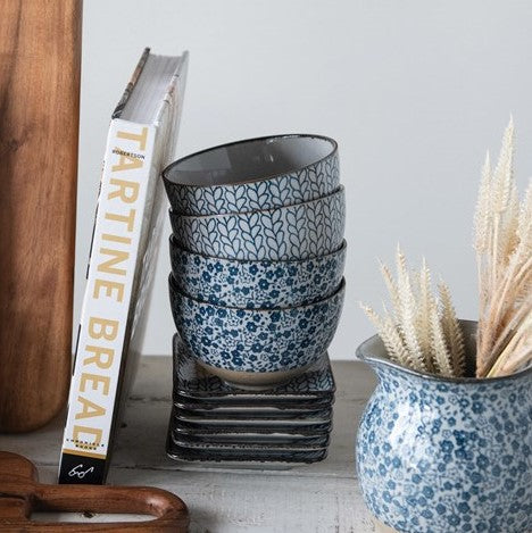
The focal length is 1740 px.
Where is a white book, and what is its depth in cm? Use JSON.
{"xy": [121, 264], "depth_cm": 116.2}
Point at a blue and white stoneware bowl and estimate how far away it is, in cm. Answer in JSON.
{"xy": [256, 280], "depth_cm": 119.8}
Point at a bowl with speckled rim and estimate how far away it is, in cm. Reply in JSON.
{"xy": [254, 175], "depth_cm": 131.0}
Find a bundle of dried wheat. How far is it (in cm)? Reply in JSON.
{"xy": [420, 323], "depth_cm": 113.3}
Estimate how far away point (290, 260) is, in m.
1.20
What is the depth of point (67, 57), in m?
1.23
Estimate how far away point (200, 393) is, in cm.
124.5
